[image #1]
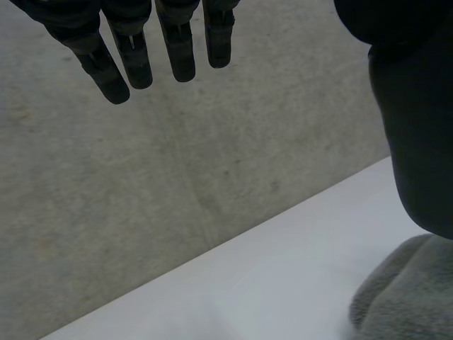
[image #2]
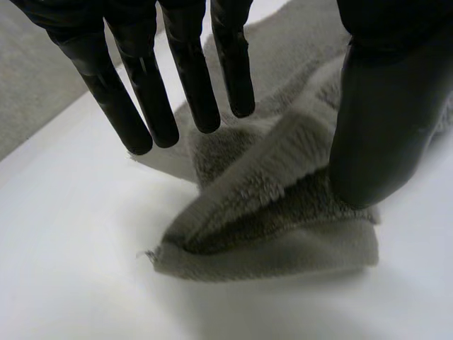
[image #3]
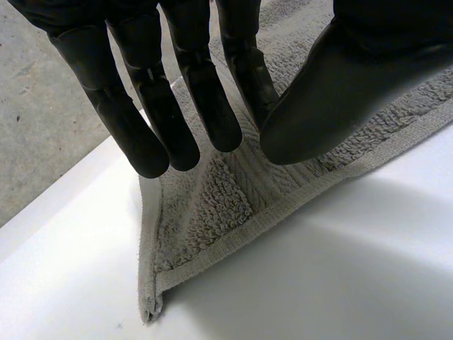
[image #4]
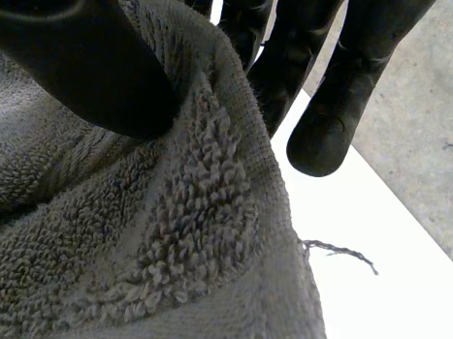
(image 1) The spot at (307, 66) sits 768 millimetres from the camera.
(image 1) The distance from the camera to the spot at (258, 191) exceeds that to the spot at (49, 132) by 168 millimetres.
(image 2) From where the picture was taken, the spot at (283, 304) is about 191 millimetres away.
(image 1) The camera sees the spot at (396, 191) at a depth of 632 millimetres.
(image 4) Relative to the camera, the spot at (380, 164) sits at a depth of 643 millimetres.
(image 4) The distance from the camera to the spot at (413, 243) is 589 millimetres.
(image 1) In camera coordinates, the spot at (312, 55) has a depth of 775 millimetres.
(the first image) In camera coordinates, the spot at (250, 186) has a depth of 698 millimetres.
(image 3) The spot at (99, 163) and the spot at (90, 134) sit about 106 millimetres from each other.
